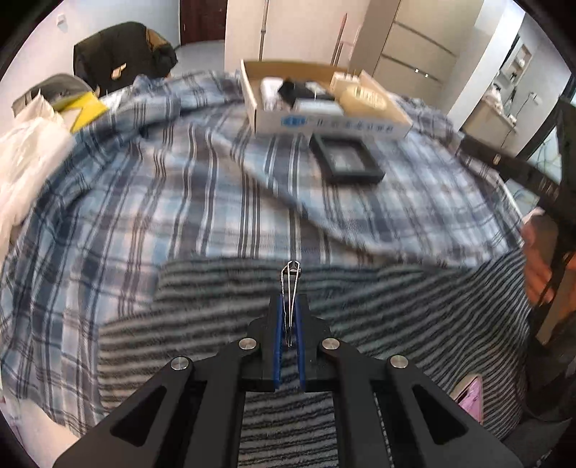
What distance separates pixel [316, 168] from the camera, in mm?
231 millimeters
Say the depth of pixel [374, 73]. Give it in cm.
95.1 centimeters
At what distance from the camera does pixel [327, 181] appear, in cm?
22.0 centimeters
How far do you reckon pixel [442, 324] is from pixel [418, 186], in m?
0.185 meters
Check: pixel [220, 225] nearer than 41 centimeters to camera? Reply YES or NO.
YES
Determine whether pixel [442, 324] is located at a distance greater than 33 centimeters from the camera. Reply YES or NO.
NO
